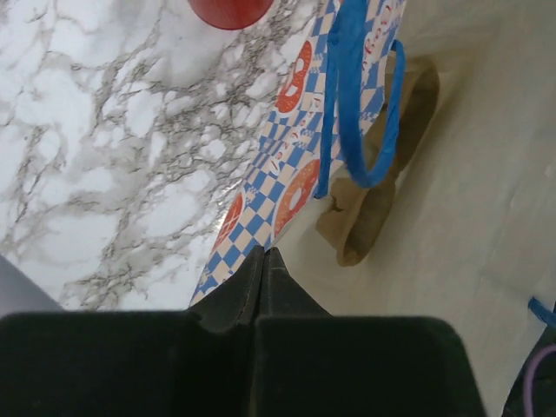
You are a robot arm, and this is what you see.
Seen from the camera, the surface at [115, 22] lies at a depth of 0.391 m.
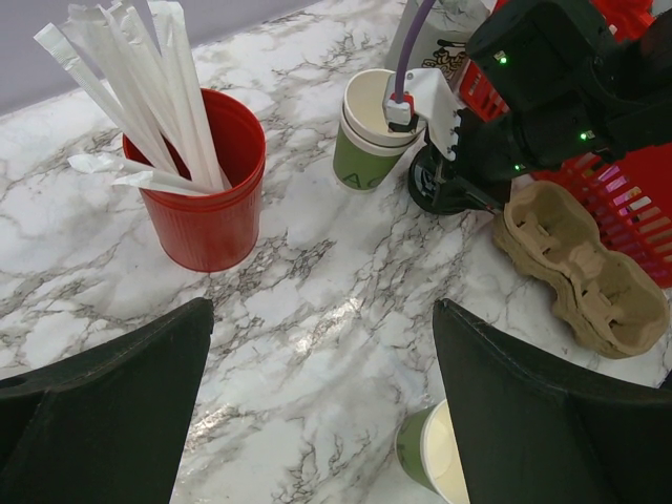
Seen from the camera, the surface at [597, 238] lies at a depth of 0.468 m.
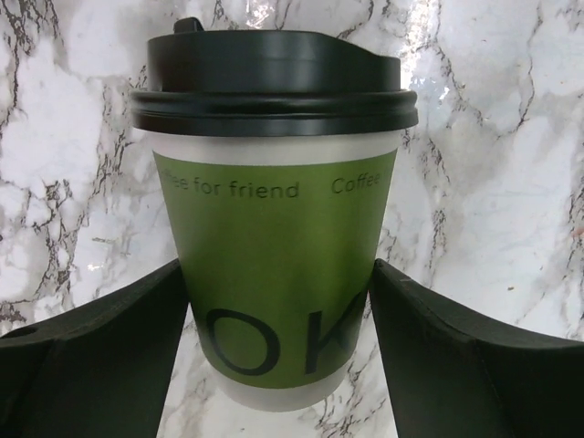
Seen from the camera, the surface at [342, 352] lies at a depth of 0.128 m.
